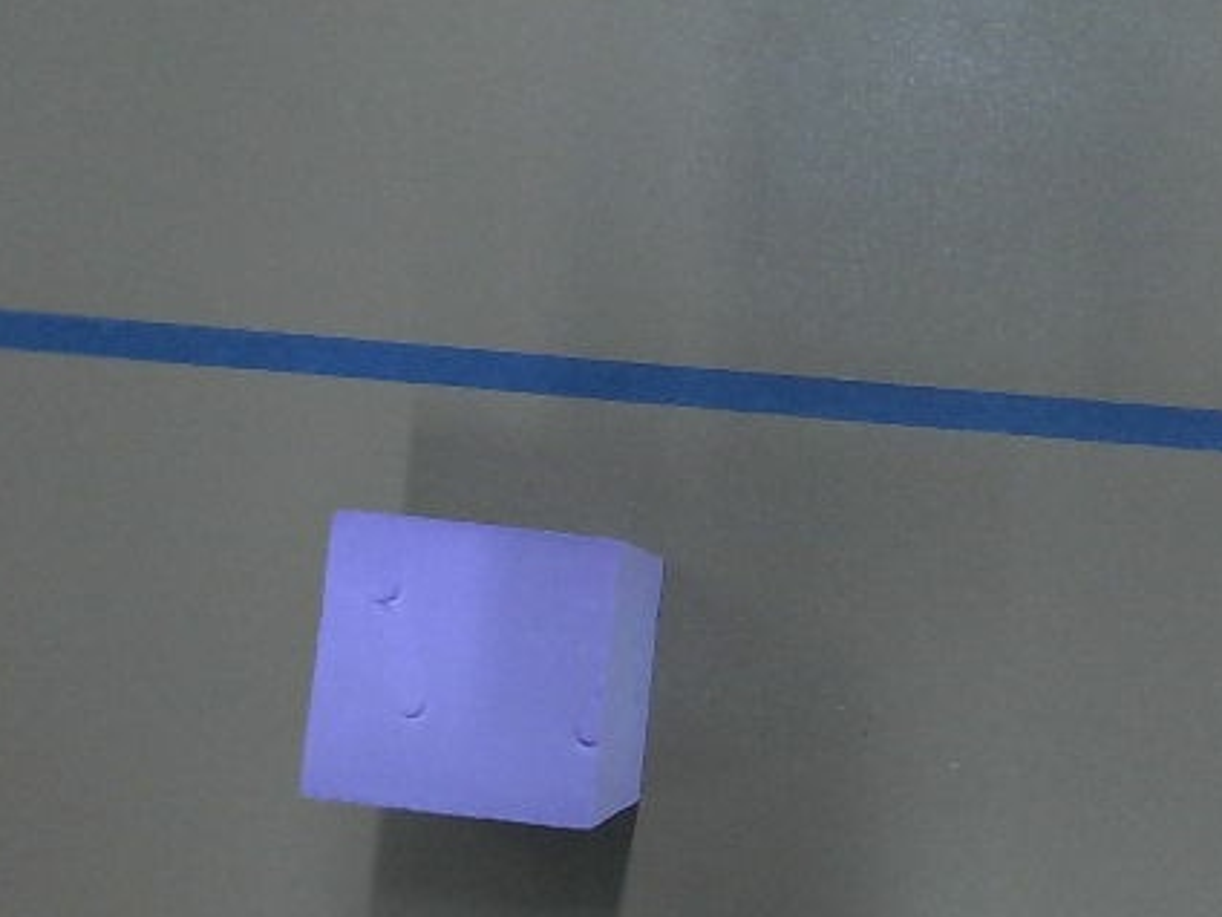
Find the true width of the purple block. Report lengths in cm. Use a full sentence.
The span of the purple block from edge to edge is 7.3 centimetres.
